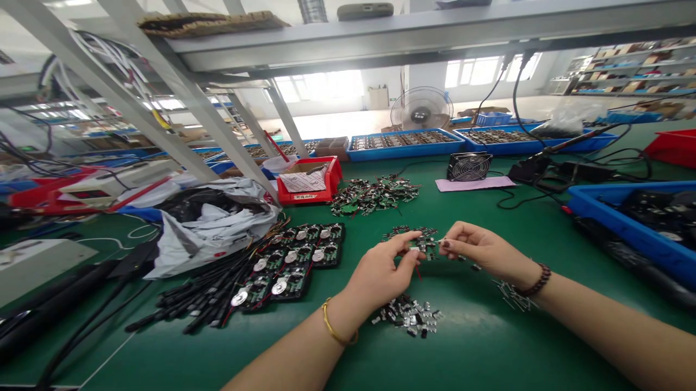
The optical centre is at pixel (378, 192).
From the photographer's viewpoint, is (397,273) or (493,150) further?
(493,150)

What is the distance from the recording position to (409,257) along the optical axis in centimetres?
24.8

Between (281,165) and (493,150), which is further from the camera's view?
(493,150)

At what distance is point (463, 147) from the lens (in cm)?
84.7

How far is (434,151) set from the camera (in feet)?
2.727

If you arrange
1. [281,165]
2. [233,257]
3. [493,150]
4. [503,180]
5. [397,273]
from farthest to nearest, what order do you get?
[493,150]
[281,165]
[503,180]
[233,257]
[397,273]

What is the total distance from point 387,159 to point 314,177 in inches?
18.10

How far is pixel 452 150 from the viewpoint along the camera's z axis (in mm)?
847

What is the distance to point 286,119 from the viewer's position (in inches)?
24.68

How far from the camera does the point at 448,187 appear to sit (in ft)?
1.885

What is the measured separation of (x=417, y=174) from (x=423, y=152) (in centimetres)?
21.5

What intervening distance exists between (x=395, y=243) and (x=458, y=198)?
1.127 ft

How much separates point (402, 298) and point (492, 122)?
3943 mm

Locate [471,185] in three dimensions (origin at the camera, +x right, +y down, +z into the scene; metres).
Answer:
(0.301, -0.030, 0.566)

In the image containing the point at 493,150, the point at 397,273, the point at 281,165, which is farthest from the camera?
the point at 493,150

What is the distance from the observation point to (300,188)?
52.7 cm

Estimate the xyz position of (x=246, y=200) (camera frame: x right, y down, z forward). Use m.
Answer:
(-0.307, 0.025, 0.407)

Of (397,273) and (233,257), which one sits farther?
(233,257)

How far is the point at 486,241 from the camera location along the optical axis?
250 millimetres

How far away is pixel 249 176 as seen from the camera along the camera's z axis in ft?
1.458

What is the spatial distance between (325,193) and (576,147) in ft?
2.505

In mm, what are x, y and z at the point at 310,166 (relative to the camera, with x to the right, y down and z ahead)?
(-239, -123, 617)

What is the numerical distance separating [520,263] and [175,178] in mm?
992
